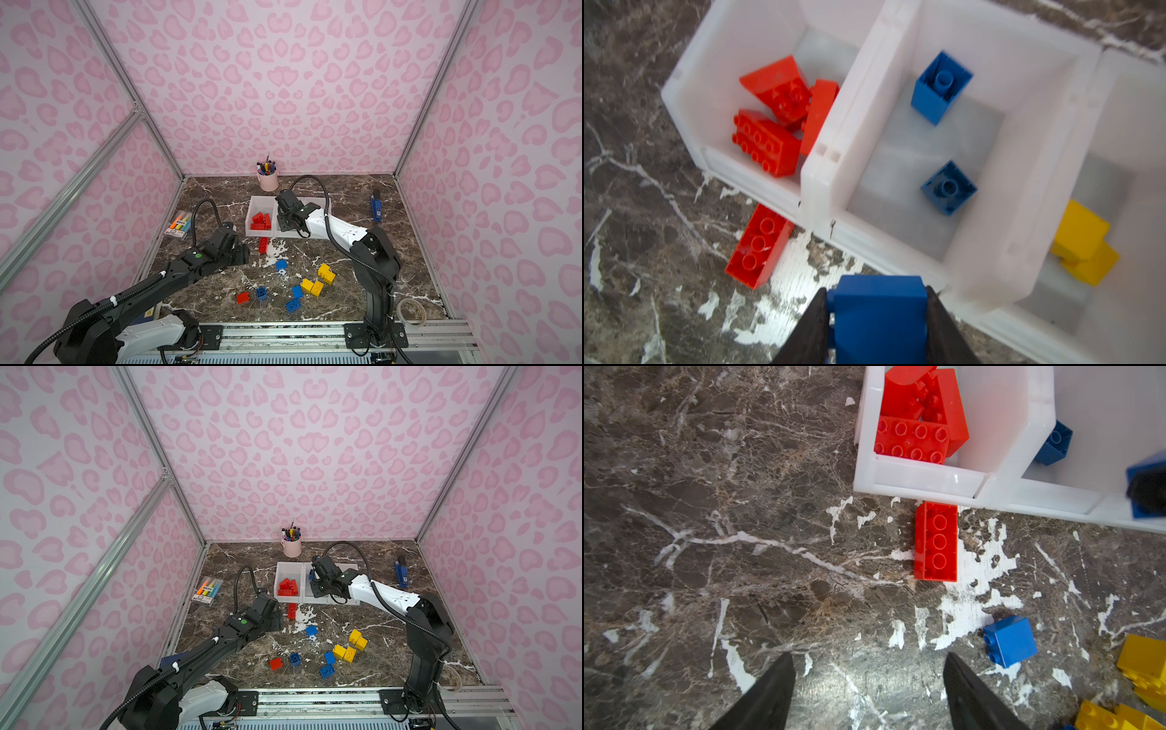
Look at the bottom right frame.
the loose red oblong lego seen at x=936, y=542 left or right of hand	Right
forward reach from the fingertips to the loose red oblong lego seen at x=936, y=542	105 millimeters
